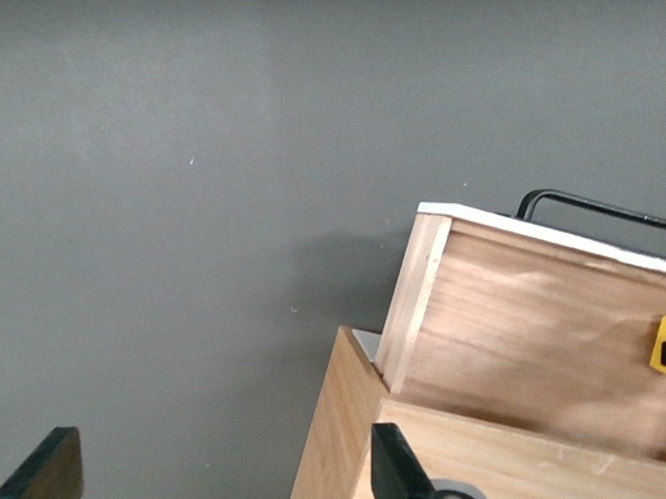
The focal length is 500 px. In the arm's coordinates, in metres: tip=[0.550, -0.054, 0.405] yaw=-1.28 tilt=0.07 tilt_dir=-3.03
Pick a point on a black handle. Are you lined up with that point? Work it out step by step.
Black handle: pixel (529, 202)
Spot straight below the gripper: (255, 267)
Error right in the picture: about 0.232 m
Error up in the picture: about 0.073 m
Picture right, in the arm's axes = (cos(yaw), sin(yaw)) = (cos(-1.28), sin(-1.28)) = (0.287, -0.958)
Picture up, in the arm's axes = (-sin(yaw), cos(yaw)) = (0.958, 0.287)
Move = error right * picture right + error up * picture up = 0.232 * (0.287, -0.958) + 0.073 * (0.958, 0.287) = (0.137, -0.201) m
Goal = tip + move = (0.550, -0.054) + (0.137, -0.201) = (0.687, -0.255) m
Distance to move = sqrt(0.137^2 + (-0.201)^2) = 0.243 m
Lined up (within 0.02 m)? 0.243 >= 0.02, so no
